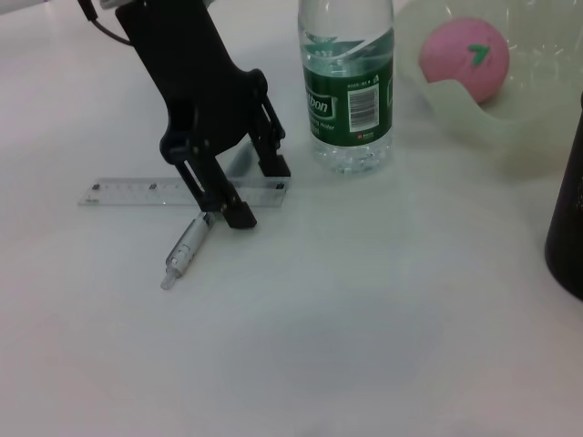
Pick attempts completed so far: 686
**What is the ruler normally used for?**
It is used for measuring lengths and drawing straight lines.

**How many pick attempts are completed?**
686 pick attempts

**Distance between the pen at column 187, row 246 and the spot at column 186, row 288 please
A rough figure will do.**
3 cm.

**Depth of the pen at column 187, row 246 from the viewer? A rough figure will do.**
36 cm.

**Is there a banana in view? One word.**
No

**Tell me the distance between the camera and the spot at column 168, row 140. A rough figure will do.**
31 cm.

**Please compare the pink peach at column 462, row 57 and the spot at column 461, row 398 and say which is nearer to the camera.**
The spot at column 461, row 398.

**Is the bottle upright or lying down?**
upright

